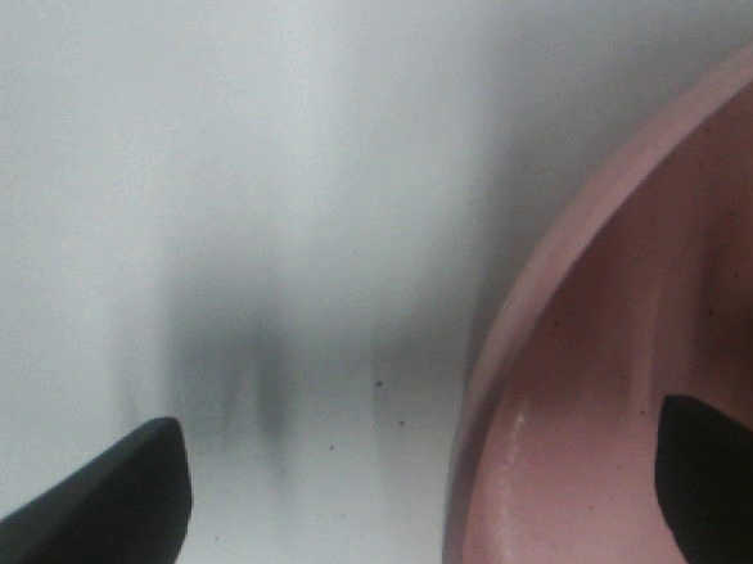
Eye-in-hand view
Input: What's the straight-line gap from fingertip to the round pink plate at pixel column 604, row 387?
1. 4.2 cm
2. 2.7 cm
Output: 1.
